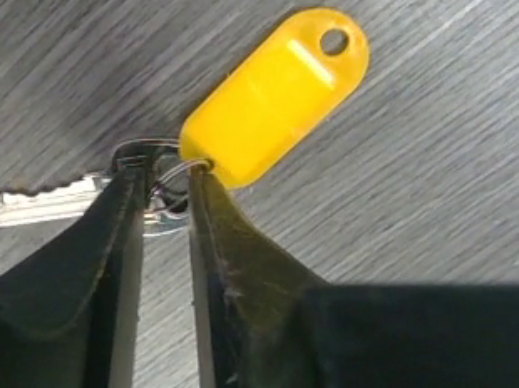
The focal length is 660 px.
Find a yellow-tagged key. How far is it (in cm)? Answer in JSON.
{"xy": [308, 66], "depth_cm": 13.9}
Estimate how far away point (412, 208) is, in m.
0.16
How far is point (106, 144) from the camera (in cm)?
15.0
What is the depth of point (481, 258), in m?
0.16
